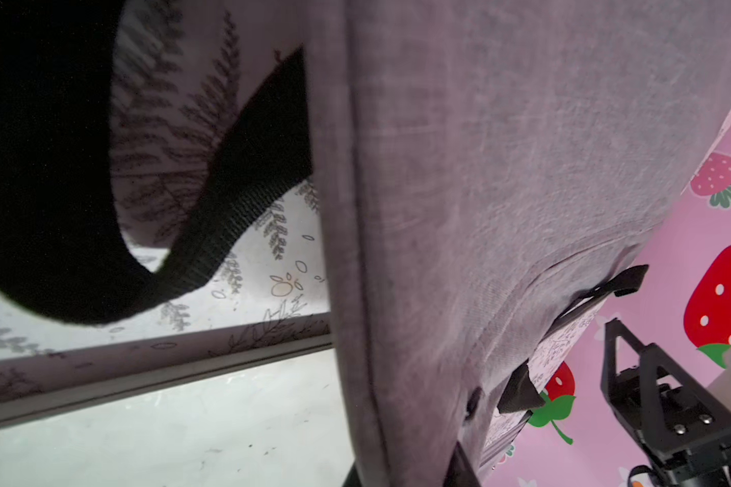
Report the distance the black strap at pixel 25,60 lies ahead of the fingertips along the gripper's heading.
Along the tool axis, the black strap at pixel 25,60 sits beyond the tool tip by 0.6 centimetres.
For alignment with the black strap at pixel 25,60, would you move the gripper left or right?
Relative to the gripper, the black strap at pixel 25,60 is on the left.
